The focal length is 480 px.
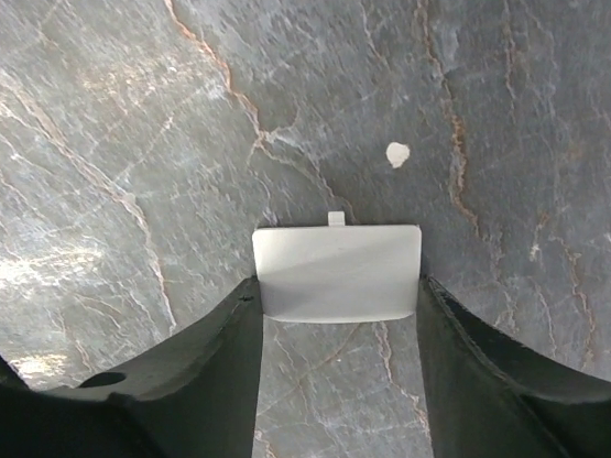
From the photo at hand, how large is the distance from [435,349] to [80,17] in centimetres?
11.2

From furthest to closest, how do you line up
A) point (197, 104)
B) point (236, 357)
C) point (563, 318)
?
point (563, 318), point (197, 104), point (236, 357)

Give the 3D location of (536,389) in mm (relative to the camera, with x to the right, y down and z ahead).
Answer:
(31, 21, 60)

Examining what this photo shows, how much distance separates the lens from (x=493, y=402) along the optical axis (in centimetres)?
6.5

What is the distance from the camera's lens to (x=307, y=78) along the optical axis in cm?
11.7

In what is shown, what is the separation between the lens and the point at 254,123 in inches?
4.89

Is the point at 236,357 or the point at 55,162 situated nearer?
the point at 236,357

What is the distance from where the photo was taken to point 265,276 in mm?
148

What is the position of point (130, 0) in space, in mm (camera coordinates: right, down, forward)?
(-39, -51, 110)

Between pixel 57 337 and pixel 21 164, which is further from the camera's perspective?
pixel 57 337

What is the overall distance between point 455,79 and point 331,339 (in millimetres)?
96

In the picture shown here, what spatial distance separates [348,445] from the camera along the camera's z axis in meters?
0.202

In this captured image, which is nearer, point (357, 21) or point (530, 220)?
point (357, 21)

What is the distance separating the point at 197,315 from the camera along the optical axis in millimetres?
164

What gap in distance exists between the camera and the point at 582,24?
0.105 m

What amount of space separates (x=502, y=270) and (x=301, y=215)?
0.066m

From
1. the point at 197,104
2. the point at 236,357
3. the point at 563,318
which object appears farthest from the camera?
the point at 563,318

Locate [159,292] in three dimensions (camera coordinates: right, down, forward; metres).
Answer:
(-0.047, 0.021, 0.159)

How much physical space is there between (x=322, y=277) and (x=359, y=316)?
19 mm

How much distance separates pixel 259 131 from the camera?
125 mm

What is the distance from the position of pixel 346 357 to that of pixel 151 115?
4.08 inches

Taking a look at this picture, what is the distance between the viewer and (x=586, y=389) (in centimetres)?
6.1

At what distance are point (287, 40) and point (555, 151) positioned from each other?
7.6 cm
